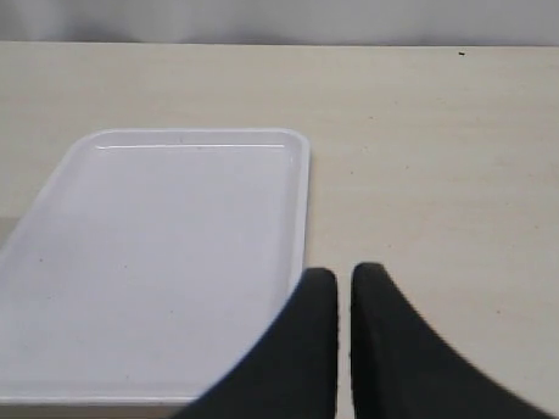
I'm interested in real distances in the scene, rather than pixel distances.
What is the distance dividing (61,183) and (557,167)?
39.1 centimetres

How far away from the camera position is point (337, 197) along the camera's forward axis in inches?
17.77

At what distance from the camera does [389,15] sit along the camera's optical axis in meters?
0.663

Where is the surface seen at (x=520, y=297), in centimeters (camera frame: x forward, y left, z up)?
(36.4, -14.7, -5.4)

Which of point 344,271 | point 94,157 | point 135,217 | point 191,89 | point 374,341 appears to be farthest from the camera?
point 191,89

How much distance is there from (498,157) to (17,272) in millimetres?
366

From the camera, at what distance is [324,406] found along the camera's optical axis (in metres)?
0.070

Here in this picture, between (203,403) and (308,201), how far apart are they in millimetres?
380

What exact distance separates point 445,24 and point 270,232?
1.244 feet

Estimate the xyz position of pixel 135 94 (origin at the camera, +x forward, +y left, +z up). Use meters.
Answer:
(0.612, 0.145, 0.116)

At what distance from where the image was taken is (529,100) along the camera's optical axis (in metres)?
0.551

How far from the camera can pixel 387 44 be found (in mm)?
686

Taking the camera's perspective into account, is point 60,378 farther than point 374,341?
Yes

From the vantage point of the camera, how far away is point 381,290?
0.336ft

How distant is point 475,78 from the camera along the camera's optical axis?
592 millimetres

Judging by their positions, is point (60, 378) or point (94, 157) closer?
point (60, 378)

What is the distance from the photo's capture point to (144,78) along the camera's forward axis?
639 millimetres

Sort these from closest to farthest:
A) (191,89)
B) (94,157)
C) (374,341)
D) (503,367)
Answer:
(374,341) < (503,367) < (94,157) < (191,89)

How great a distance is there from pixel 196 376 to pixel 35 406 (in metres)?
0.081

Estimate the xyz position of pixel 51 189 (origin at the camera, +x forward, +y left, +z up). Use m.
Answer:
(0.475, 0.173, 0.016)

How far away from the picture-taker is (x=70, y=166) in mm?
499

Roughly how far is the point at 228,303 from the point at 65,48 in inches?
18.73

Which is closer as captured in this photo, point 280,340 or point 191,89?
point 280,340
